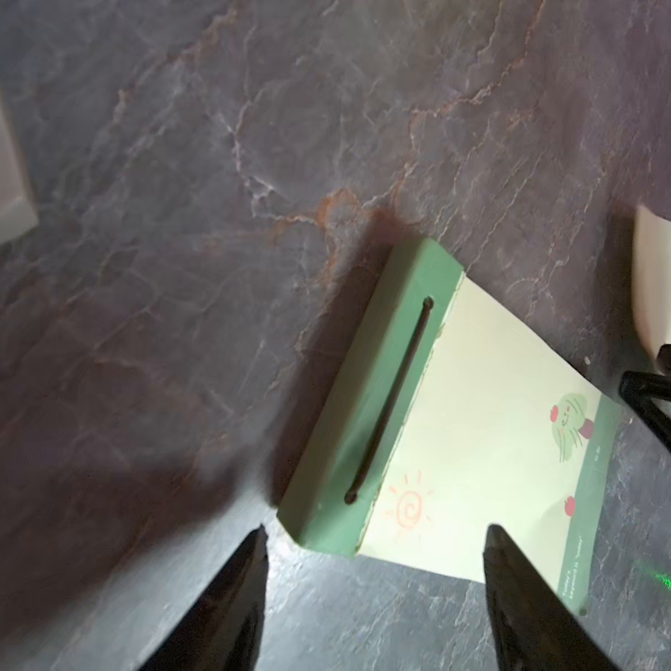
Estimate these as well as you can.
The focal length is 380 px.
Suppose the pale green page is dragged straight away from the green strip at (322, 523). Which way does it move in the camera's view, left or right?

right

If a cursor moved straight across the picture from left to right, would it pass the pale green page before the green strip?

no

